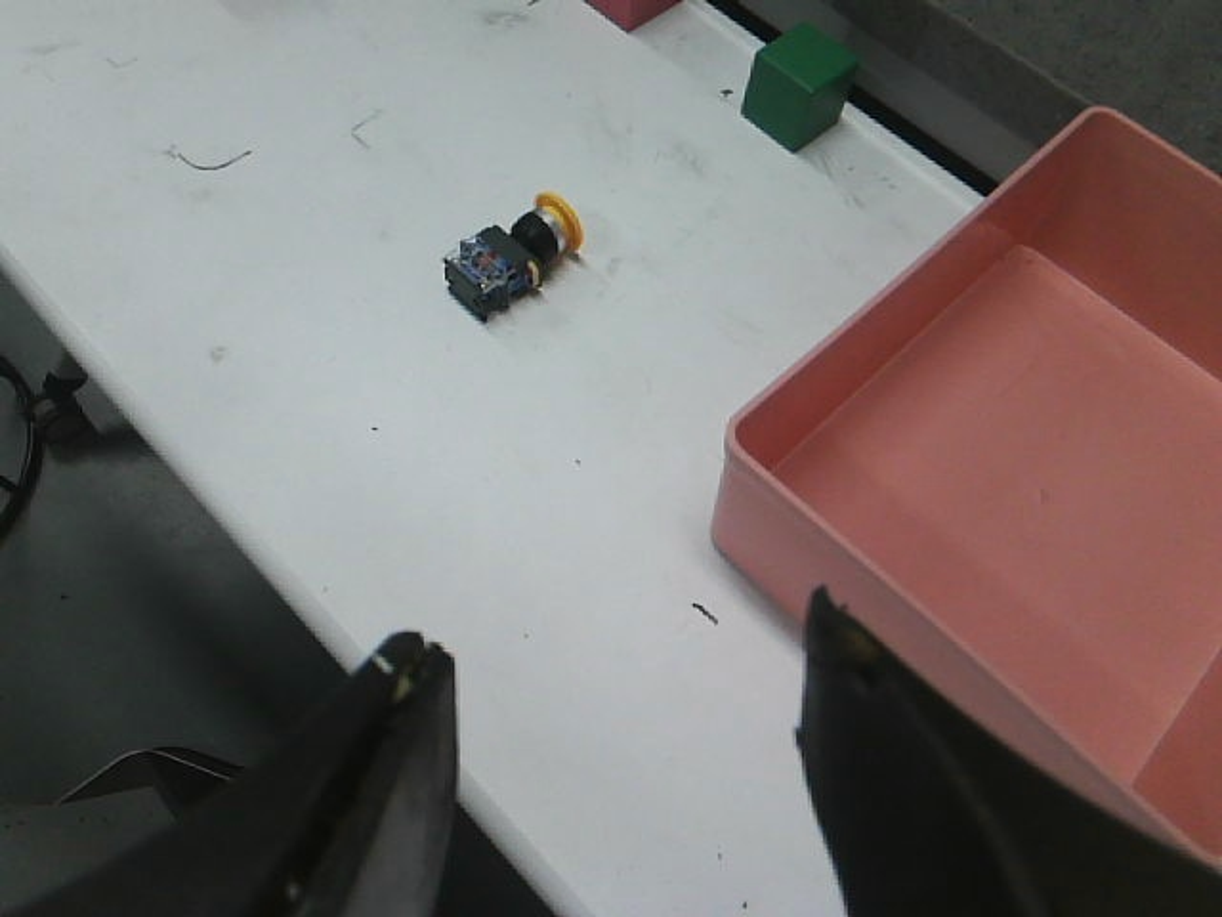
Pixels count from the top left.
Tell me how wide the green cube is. 66 millimetres
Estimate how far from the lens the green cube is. 579 millimetres
